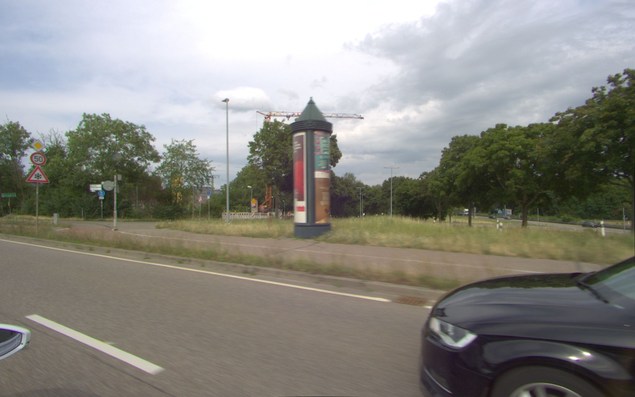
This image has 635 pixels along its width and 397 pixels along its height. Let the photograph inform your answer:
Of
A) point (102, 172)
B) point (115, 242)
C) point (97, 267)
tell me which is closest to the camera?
point (97, 267)

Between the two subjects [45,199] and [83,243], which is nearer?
[83,243]

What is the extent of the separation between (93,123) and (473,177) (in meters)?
41.9

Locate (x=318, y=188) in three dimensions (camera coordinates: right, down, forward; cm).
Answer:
(2, -60, 1253)

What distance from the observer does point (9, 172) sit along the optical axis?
37.9 metres

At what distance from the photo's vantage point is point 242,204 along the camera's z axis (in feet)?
232

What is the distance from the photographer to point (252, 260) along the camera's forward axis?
7794 millimetres

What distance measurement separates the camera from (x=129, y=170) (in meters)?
33.2

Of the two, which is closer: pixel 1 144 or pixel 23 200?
pixel 1 144

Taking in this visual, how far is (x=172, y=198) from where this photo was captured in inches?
1510

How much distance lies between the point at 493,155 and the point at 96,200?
4200cm

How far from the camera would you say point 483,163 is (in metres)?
36.3

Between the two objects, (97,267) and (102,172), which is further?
(102,172)

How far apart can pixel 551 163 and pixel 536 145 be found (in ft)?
6.84

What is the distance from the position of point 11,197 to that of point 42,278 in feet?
126

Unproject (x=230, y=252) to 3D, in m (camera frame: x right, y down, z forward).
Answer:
(-2.31, 1.22, 8.57)

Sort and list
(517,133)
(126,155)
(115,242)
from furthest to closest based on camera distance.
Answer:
(517,133) > (126,155) > (115,242)

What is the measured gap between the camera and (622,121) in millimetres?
24045

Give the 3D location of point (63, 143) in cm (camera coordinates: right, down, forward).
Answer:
(-2890, -672, 3681)

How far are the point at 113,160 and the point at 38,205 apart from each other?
10.3 m

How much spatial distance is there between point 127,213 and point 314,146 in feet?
102

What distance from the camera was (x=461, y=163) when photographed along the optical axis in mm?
46989

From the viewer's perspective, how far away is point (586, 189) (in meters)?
30.9
